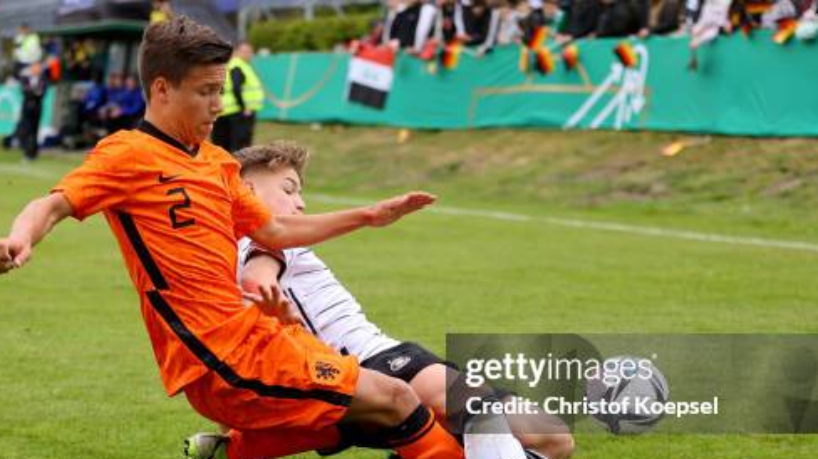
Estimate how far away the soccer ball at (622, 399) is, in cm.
563.7
